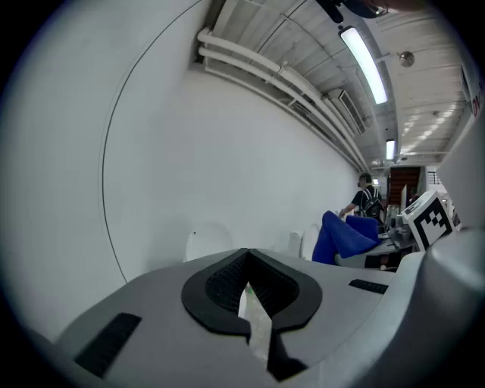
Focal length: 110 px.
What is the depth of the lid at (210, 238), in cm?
90.7
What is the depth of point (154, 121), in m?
0.87
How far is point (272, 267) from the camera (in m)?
0.07
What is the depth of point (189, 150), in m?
1.06
